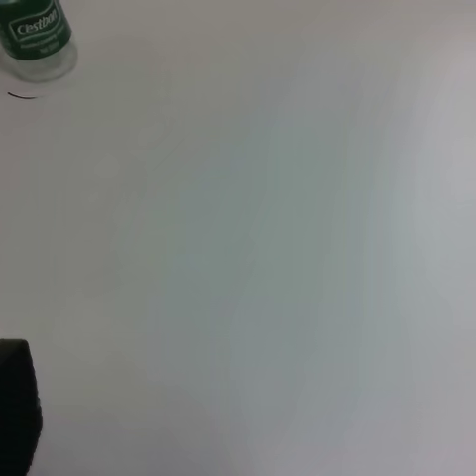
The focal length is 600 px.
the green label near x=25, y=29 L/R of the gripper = left
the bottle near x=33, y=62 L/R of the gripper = left
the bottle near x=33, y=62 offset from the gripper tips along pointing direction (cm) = 39.8
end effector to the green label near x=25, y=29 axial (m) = 0.381
